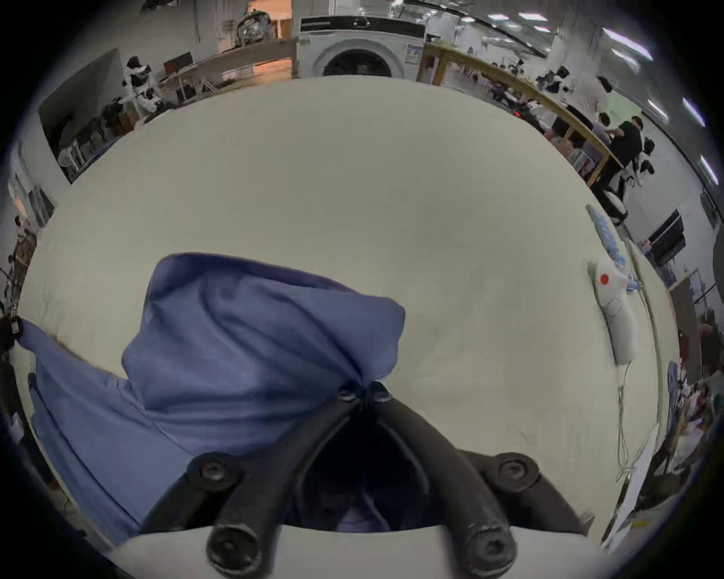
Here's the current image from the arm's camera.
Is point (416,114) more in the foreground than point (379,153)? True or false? False
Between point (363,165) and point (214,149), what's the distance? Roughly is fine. 9 in
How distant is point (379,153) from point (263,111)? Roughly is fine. It's about 9 in.
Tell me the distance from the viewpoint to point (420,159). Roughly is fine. That's 9 in.
